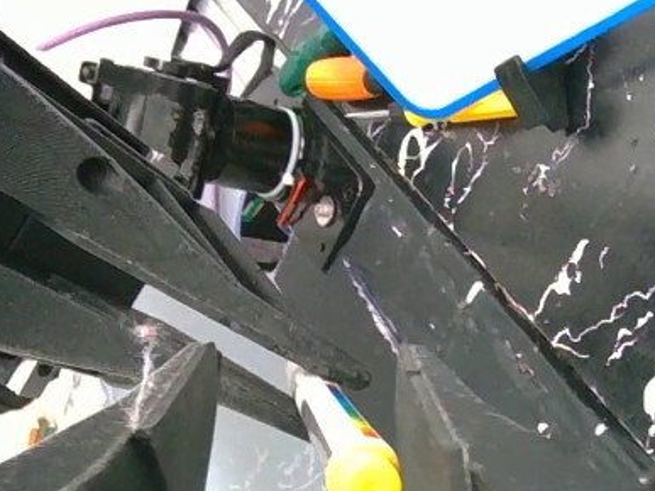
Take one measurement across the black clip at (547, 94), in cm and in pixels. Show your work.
Physical size ~ 2.8 cm
Endpoints: (543, 66), (552, 129)
Apparent size = sqrt((552 - 543)**2 + (129 - 66)**2) = 64 px
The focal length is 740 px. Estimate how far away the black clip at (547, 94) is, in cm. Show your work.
Distance from the camera = focal length * physical size / apparent size = 740 * 2.8 / 64 = 32.4 cm
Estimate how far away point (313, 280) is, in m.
0.49
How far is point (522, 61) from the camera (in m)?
0.31
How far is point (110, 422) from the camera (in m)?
0.10
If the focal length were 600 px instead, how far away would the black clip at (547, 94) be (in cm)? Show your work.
Distance from the camera = focal length * physical size / apparent size = 600 * 2.8 / 64 = 26.2 cm
